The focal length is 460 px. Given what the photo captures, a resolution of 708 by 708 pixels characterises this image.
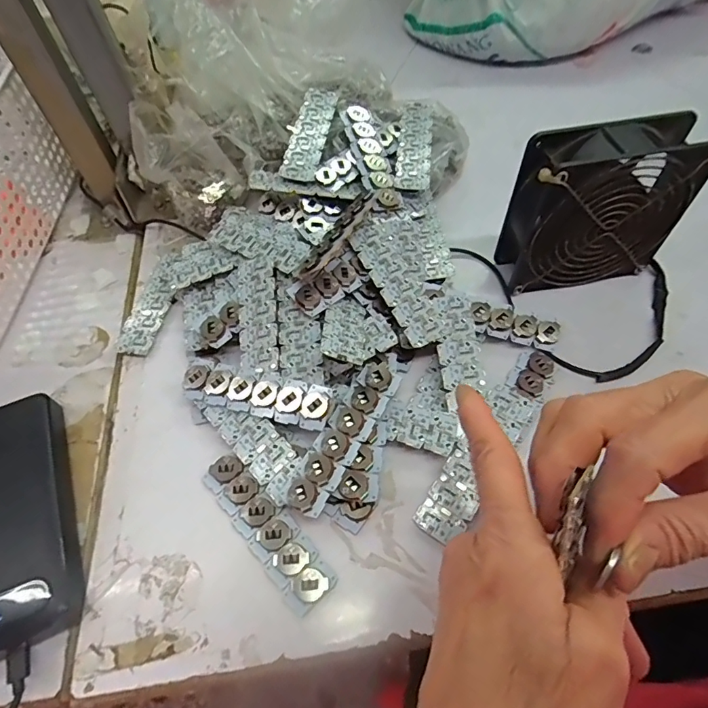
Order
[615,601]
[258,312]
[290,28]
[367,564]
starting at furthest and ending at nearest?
[290,28] → [258,312] → [367,564] → [615,601]

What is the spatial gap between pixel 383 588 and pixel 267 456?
4.15 inches

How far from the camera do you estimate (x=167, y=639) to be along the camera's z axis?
0.254 metres

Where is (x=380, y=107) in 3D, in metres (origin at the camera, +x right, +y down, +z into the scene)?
(0.026, -0.239, 0.445)

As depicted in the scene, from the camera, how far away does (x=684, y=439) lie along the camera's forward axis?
15.7 centimetres

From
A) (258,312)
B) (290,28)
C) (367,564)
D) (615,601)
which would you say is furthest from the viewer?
(290,28)

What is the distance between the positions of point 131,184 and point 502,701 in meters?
0.473

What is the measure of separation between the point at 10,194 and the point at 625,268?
507 millimetres

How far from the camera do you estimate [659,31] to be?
60.2 cm

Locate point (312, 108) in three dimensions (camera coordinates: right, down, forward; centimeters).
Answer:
(-3.8, -22.1, 41.4)

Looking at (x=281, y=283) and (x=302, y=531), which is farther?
(x=281, y=283)

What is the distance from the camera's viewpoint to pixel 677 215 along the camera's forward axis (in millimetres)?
329

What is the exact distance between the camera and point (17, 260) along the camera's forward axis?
1.299 feet

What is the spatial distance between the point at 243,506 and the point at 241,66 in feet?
1.246

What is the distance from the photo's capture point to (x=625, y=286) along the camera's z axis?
1.251 ft

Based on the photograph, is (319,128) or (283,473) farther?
(319,128)

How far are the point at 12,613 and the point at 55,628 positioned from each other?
2.4 cm

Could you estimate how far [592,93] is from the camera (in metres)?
0.621

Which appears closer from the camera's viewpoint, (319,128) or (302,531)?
(302,531)

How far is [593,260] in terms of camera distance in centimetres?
35.7

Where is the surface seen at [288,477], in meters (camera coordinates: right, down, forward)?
(-0.041, 0.078, 0.288)

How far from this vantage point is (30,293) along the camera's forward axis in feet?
1.371

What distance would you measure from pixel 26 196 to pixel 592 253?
0.476 metres
